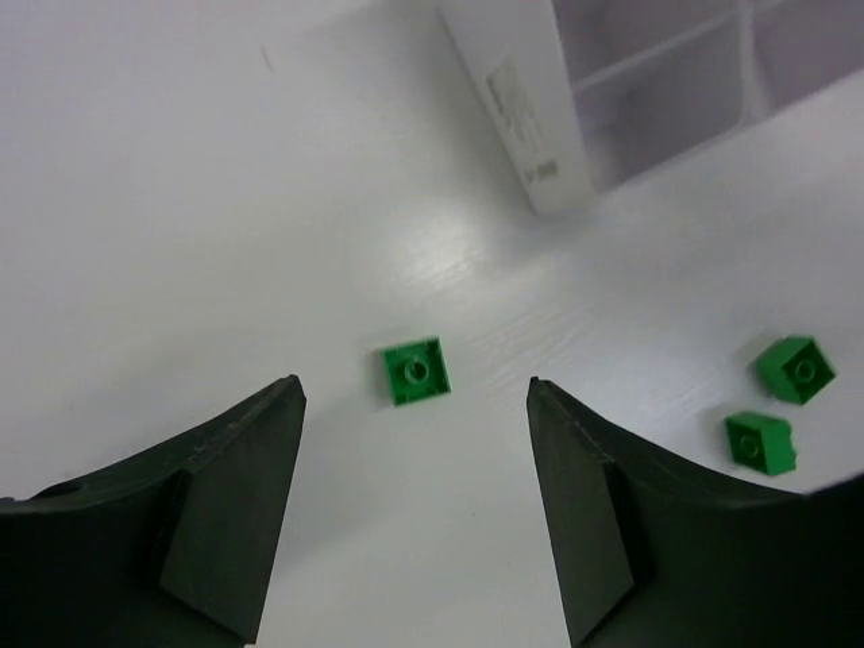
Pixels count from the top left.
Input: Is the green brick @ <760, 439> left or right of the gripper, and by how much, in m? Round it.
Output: right by 0.20
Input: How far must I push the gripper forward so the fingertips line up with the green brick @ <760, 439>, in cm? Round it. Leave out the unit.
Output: 7
